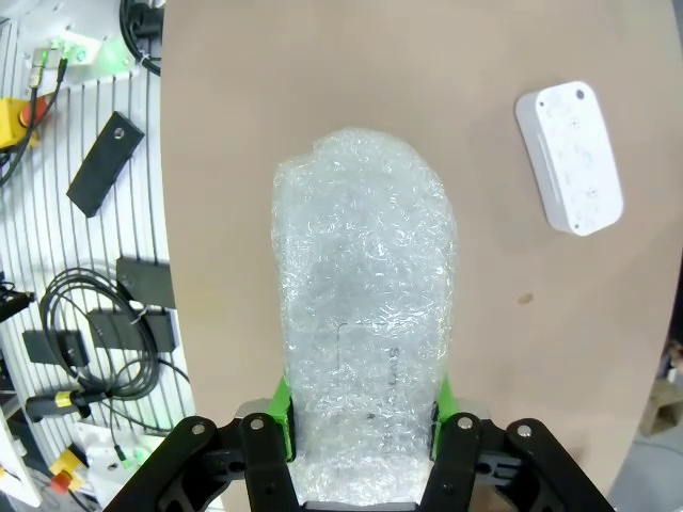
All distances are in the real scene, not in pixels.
Between the point at <78, 467> and the point at <258, 420>, the distance is 78.4 cm.
Of the point at <258, 420> and the point at <207, 315>, the one in front from the camera's view is the point at <258, 420>.
The range from the camera to the point at <78, 467> is 57.5 cm.
The direct distance between the point at <207, 315> and the point at <171, 419> works out to 33.2 cm.
In this photo, of the point at <561, 425> and the point at <111, 224>, the one closer to the camera is the point at <561, 425>.
Between the point at <410, 165> and the point at <171, 419>, the one that comes first in depth is the point at <410, 165>.
